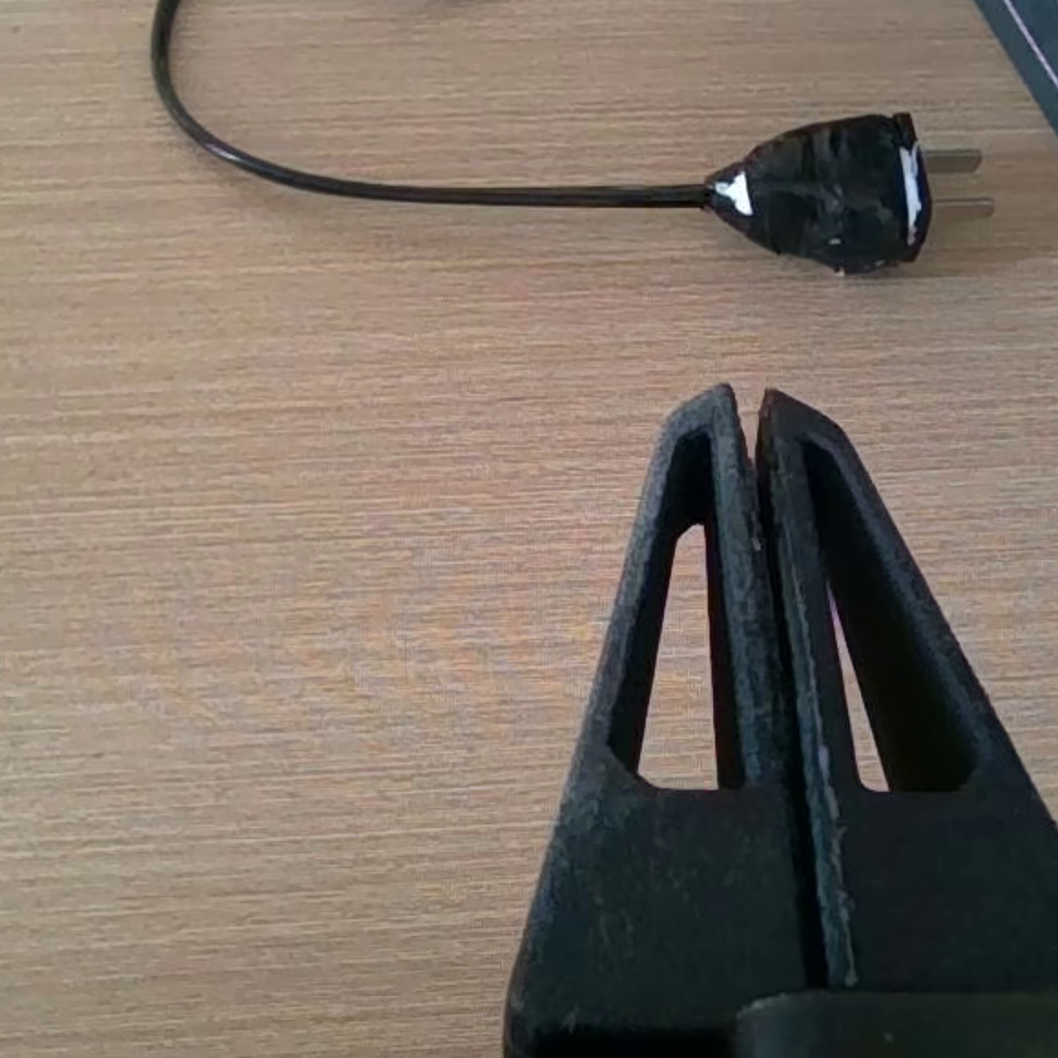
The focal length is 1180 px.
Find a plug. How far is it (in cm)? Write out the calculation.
Position in the image: (829, 188)
Endpoints: (829, 122), (865, 271)
Size in pixels = √((865 - 829)² + (271 - 122)²) = 153 px
Physical size ≈ 3.0 cm
Depth = focal length × physical size / size in pixels = 1180 × 3.0 / 153 = 23.1 cm
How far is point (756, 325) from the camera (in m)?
0.240
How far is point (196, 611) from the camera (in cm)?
21.0
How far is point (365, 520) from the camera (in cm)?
21.8
